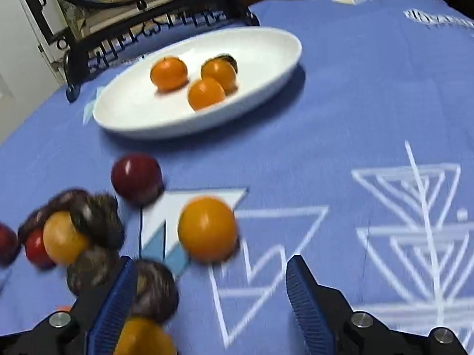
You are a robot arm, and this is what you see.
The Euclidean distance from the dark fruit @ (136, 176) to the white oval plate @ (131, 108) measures 0.177 metres.
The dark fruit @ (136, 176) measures 0.039 metres across.
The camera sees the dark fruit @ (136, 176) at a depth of 0.220 metres.
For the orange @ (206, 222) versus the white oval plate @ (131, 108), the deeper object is the white oval plate.
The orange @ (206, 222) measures 0.034 metres across.
